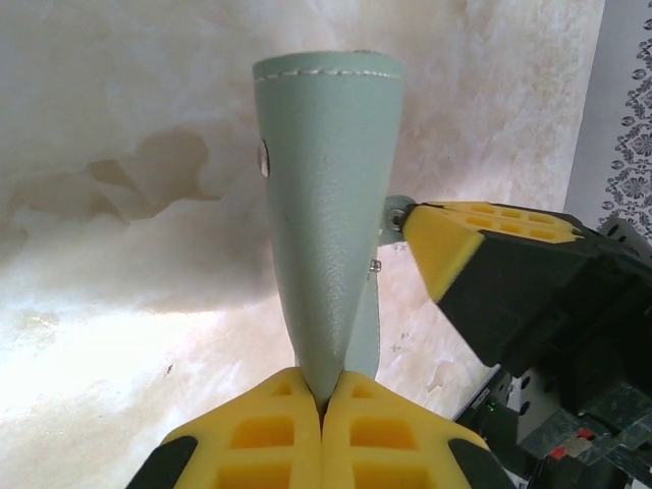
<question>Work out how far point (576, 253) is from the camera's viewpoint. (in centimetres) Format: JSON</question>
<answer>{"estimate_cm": 13.2}</answer>
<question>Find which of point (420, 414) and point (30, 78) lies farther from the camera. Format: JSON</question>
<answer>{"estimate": "point (30, 78)"}</answer>
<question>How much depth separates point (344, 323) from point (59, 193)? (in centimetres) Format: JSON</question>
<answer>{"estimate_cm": 3.1}</answer>
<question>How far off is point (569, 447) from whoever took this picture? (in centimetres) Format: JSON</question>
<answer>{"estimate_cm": 13.6}</answer>
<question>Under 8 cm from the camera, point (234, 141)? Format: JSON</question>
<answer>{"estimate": false}</answer>
